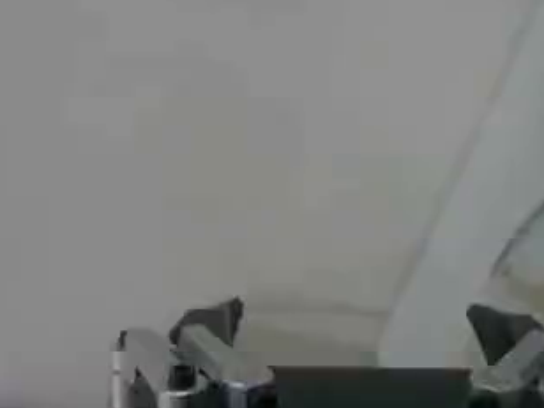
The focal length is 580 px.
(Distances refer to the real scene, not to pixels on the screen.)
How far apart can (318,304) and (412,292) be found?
0.125 meters

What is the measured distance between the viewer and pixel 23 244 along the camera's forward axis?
2.606 feet

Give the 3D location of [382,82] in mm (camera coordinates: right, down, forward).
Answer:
(133, -147, 684)

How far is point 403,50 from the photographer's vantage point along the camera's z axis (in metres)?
0.672

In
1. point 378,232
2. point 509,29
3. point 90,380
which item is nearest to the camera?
point 509,29

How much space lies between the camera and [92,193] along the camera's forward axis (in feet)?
2.509

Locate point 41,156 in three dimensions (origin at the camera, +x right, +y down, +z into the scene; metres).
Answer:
(-0.288, -0.061, 0.760)

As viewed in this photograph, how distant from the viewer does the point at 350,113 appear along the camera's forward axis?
0.699 metres

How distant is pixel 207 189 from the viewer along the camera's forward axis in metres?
0.745

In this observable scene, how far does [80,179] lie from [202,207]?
0.158 m

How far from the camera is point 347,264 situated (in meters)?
0.748

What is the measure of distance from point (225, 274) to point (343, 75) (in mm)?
296

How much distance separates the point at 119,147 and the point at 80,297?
21.1cm

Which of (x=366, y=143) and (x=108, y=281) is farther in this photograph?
(x=108, y=281)

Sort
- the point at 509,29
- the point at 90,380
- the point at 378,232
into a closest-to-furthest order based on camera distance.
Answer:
the point at 509,29, the point at 378,232, the point at 90,380

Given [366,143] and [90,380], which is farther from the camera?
[90,380]

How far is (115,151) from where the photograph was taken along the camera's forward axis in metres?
0.747

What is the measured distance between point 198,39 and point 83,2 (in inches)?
5.62

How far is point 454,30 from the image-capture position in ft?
2.160

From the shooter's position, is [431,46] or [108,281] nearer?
[431,46]

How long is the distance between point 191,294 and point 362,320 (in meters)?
0.226

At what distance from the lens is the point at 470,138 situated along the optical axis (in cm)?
68.5

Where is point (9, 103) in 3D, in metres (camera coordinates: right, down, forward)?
(-0.322, -0.126, 0.747)
